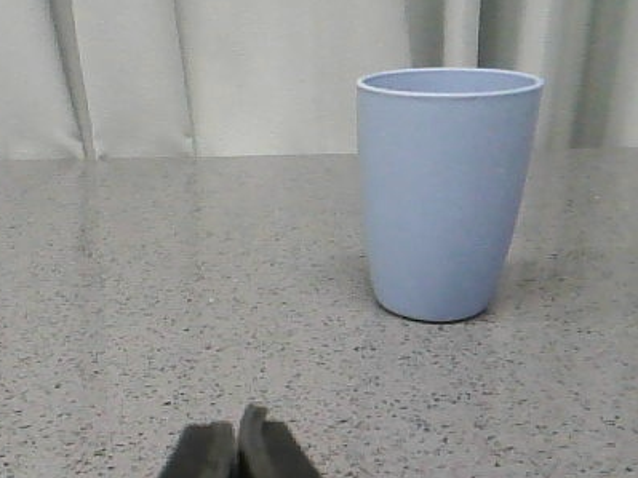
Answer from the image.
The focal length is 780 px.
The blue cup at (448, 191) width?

About 6.8 cm

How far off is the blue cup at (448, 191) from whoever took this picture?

About 32.7 cm

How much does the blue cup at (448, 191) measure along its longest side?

About 12.2 cm

